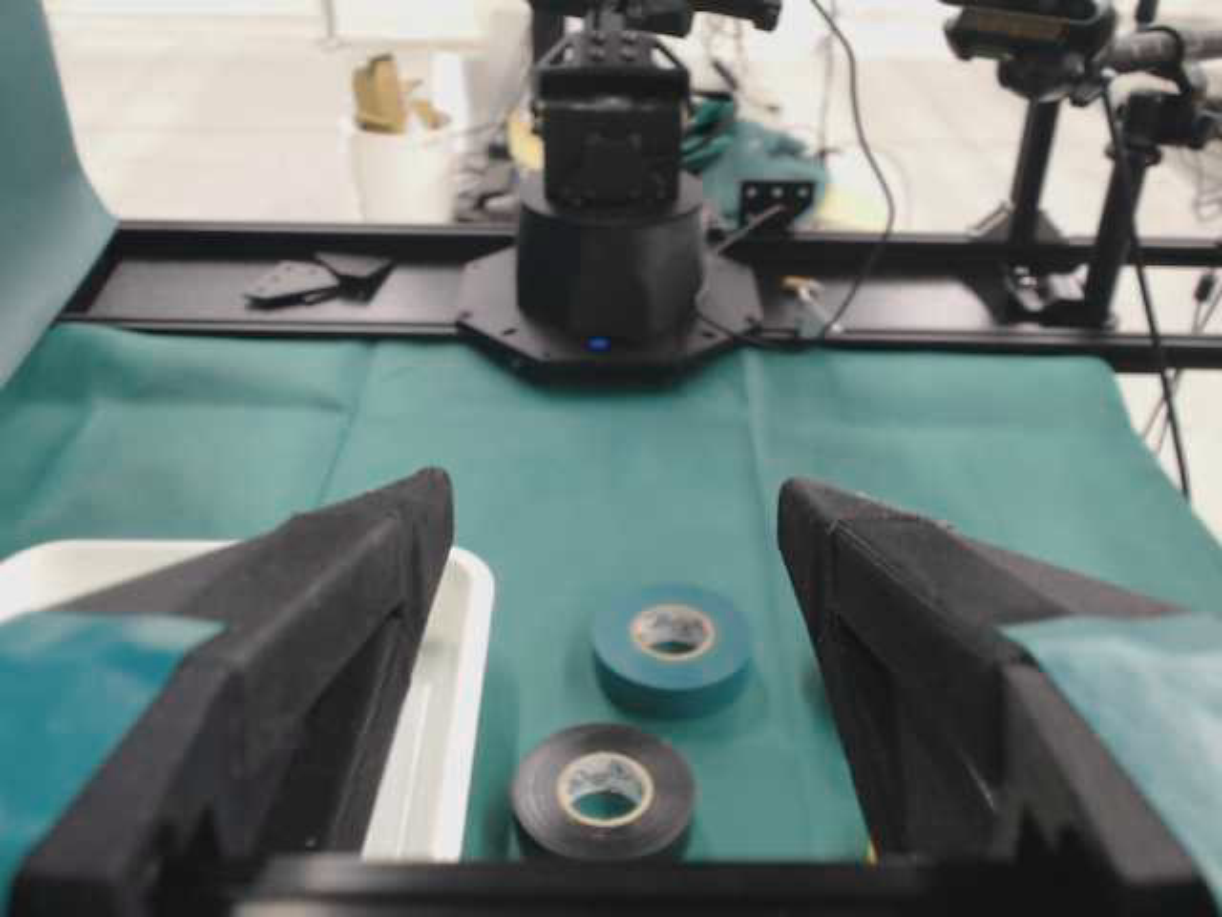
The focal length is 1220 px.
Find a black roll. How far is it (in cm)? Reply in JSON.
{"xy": [552, 795], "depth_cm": 47.2}
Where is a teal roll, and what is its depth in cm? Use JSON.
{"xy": [722, 661], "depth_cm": 53.8}
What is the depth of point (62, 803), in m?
0.09
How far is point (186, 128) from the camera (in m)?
3.16
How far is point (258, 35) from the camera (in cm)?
391.5
